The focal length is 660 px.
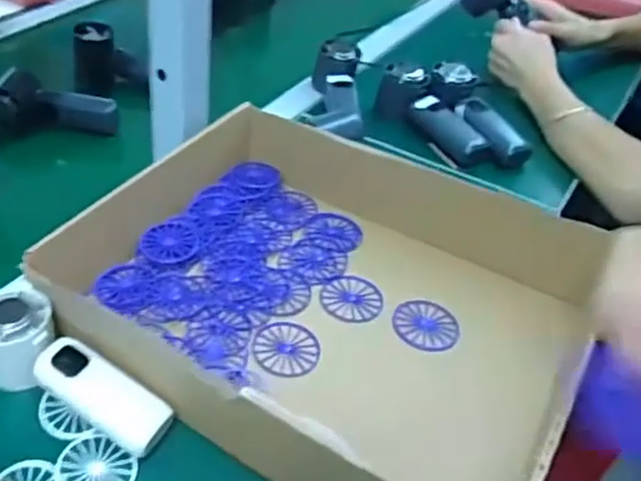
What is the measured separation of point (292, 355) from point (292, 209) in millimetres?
172

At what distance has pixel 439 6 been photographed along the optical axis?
96.8cm

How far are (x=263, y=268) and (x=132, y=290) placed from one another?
113mm

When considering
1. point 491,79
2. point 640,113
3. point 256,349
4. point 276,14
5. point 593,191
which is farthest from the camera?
point 276,14

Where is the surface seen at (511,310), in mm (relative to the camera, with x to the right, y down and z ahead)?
(145, 53, 552)

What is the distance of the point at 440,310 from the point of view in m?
0.567

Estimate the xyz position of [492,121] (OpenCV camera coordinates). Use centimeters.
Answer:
(18.3, -13.1, 75.3)

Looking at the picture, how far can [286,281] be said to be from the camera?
1.848 ft

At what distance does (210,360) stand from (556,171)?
453 mm

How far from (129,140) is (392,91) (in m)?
0.312

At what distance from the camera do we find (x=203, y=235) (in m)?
0.583

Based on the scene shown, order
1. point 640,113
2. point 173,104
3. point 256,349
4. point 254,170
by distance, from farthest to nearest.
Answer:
point 640,113 → point 254,170 → point 173,104 → point 256,349

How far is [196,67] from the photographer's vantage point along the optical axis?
0.568m

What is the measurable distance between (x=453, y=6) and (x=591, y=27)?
0.593ft

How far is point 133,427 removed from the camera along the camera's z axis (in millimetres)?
432

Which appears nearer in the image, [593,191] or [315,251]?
[315,251]

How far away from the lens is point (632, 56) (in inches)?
39.80

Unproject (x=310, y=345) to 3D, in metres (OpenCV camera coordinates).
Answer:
(-0.010, 0.081, 0.522)

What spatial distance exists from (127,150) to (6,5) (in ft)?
1.485

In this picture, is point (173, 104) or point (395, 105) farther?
point (395, 105)

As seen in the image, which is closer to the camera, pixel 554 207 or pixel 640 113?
pixel 554 207

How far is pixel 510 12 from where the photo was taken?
0.870 m

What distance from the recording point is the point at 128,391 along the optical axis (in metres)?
0.440
